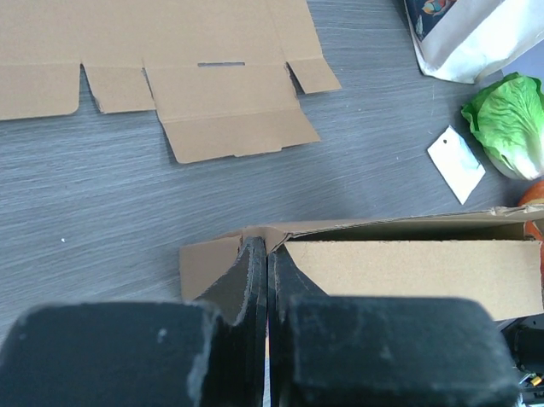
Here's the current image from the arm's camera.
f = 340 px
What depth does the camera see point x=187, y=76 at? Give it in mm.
375
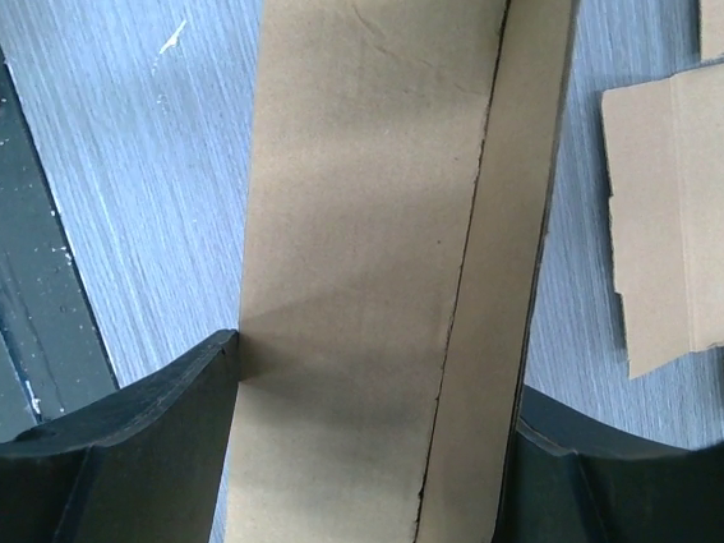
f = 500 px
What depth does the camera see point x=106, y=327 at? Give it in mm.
324
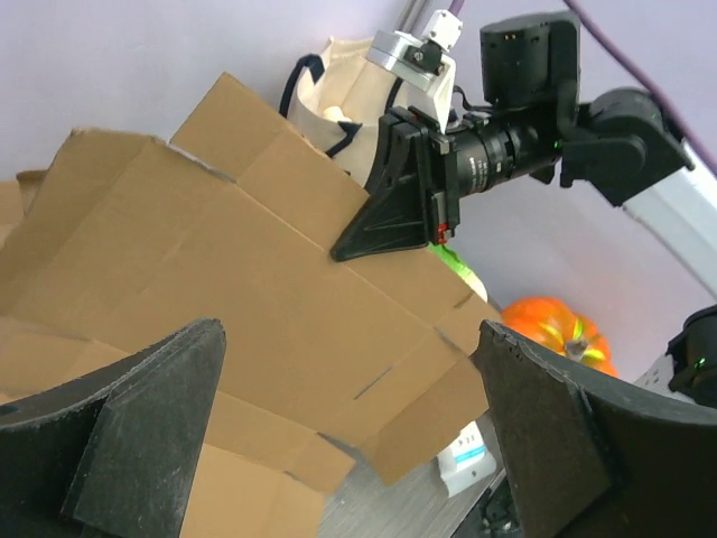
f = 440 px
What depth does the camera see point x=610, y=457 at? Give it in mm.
72
